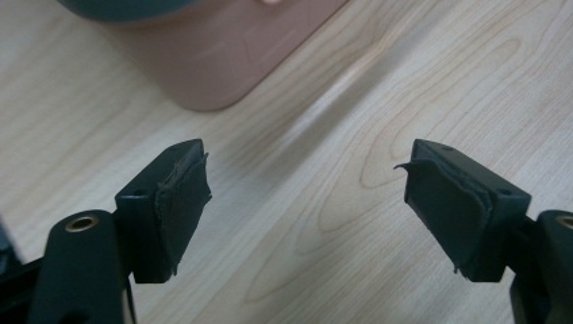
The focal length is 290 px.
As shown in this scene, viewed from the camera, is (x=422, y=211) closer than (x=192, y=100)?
Yes

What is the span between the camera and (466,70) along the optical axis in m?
0.166

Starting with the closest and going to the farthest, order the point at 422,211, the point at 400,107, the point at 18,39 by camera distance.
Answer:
the point at 422,211
the point at 400,107
the point at 18,39

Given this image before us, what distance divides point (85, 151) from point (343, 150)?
0.488ft

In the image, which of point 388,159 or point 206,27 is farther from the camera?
point 388,159

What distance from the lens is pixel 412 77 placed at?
0.167m

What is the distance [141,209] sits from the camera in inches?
2.73

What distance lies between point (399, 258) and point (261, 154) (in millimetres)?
86

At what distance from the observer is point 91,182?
0.164m

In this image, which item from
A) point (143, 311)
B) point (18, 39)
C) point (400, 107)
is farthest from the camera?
point (18, 39)

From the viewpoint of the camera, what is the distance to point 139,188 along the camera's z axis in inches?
2.85

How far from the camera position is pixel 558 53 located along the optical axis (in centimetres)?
16.4

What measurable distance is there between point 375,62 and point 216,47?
95mm

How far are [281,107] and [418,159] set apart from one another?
3.53 inches

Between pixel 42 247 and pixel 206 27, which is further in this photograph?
pixel 42 247

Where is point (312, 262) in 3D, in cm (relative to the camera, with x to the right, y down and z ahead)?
(1.2, 4.8, 14.0)

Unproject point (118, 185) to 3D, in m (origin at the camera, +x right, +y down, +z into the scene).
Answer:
(-0.093, 0.013, 0.162)

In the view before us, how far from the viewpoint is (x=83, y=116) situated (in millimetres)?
178

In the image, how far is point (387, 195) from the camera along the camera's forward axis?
14.7 cm

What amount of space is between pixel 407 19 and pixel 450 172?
5.34 inches

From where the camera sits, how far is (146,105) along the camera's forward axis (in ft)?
0.578

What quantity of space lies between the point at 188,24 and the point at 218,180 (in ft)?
0.257

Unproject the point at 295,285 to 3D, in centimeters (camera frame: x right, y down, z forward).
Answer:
(0.4, 5.8, 13.7)

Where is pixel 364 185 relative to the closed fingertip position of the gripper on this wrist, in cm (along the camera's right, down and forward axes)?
(3.0, 1.0, 3.8)

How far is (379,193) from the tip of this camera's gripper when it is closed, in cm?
5.3

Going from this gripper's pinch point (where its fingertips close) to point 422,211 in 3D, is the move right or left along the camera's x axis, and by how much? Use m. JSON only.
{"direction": "right", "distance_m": 0.035}

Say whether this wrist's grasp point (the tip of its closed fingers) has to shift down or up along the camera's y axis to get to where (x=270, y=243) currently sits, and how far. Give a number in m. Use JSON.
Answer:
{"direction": "down", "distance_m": 0.038}
